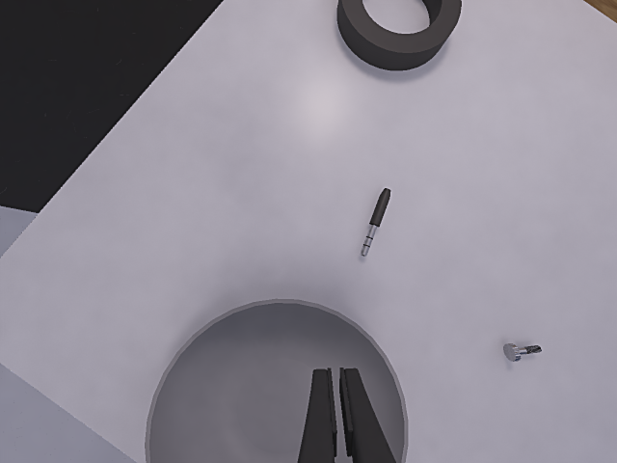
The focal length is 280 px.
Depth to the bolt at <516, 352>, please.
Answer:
0.240 m from the camera.
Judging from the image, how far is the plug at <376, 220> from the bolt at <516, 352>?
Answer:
It's about 0.163 m.
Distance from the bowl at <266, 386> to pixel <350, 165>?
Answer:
That's roughly 0.206 m.
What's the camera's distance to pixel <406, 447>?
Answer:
I'd say 0.200 m.
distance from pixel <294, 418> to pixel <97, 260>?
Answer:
About 0.212 m.
